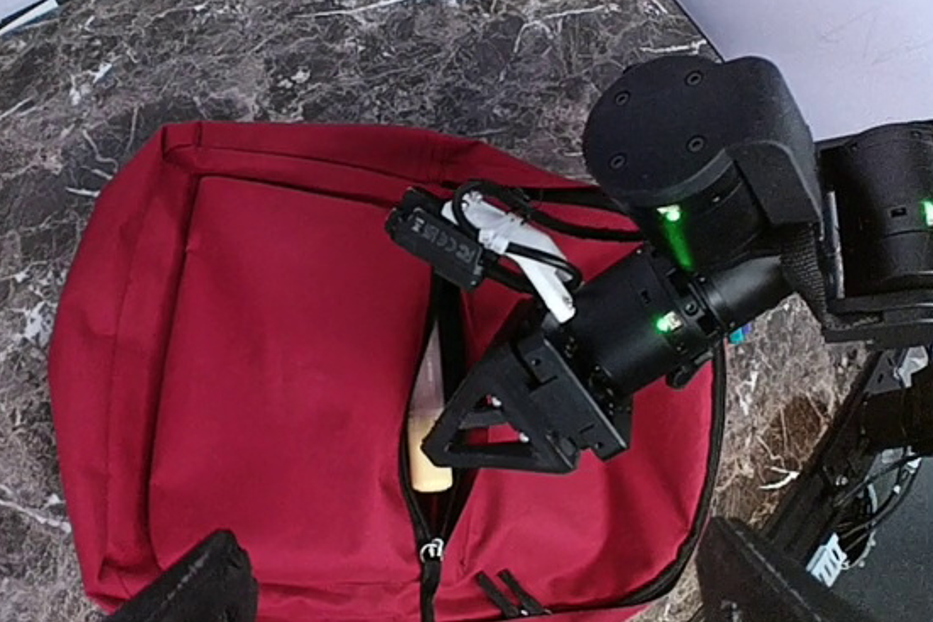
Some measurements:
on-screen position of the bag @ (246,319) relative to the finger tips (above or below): above
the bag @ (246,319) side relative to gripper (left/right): left
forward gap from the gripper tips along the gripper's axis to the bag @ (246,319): 200 mm
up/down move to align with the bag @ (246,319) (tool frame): 69 mm down
